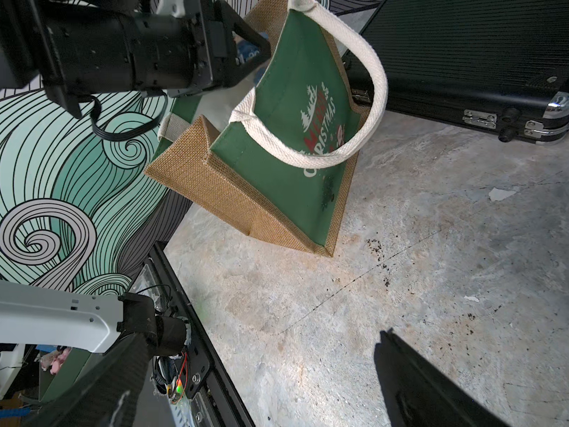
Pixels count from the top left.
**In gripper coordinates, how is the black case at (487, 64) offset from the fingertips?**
25.8 cm right, 10.5 cm up, 24.8 cm forward

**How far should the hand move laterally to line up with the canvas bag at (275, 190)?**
2.2 cm right

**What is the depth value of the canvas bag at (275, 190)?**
Roughly 27.3 cm

